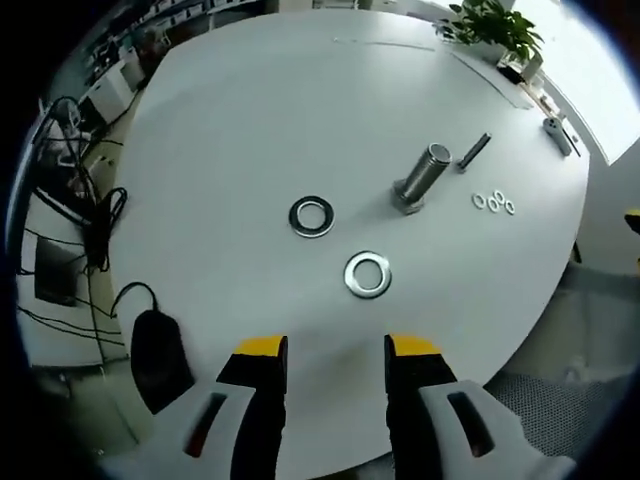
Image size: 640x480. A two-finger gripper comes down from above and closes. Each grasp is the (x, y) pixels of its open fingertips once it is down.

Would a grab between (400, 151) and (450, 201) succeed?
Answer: Yes

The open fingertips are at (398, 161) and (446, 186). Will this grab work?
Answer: Yes

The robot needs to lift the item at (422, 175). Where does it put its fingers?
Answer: [[402, 154], [442, 203]]

